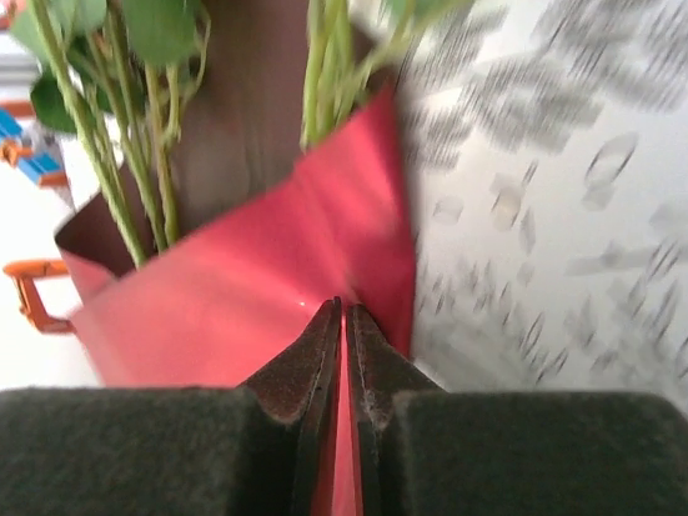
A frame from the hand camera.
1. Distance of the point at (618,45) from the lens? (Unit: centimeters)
7.7 centimeters
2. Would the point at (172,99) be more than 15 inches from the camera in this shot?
no
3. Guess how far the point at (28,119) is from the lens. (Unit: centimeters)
73.9 centimeters
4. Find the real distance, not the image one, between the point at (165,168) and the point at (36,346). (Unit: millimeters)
671 millimeters
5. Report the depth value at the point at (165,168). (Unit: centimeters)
22.7 centimeters
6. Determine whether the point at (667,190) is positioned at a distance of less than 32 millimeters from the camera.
no
